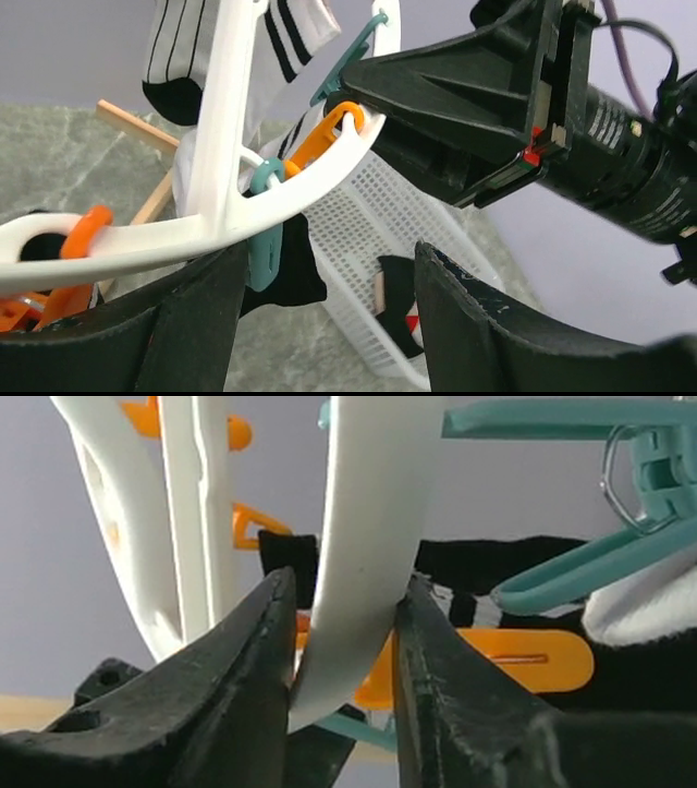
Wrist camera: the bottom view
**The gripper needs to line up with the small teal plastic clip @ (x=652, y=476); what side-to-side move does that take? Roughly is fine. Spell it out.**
right: six centimetres

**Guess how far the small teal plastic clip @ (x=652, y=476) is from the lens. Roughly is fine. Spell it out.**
fifteen centimetres

